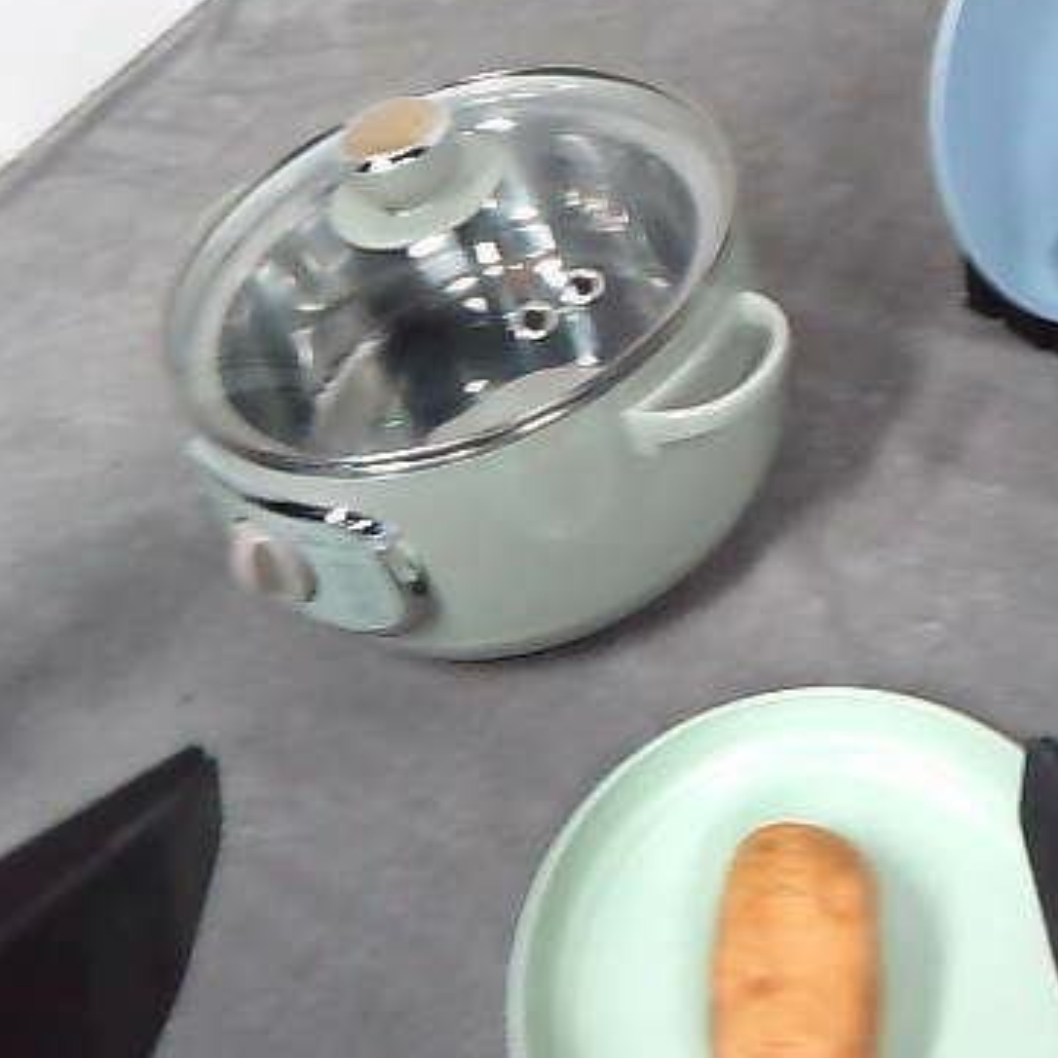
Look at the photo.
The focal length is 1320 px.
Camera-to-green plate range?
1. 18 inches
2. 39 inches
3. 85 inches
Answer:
1
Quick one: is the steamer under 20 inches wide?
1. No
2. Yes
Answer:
2
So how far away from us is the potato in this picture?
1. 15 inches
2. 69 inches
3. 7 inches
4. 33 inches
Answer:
1
